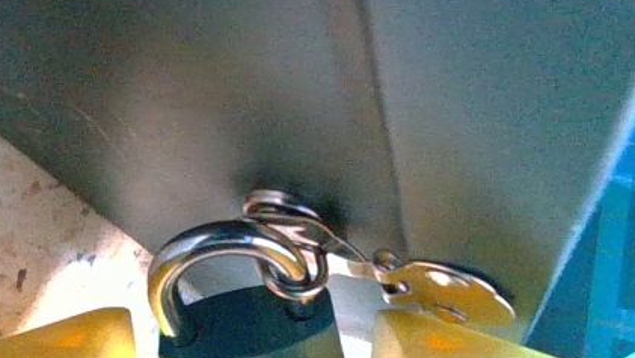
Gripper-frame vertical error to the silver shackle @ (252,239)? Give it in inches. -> A correction of 1.0 in up.
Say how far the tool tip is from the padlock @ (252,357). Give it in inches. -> Distance is 0.6 in.
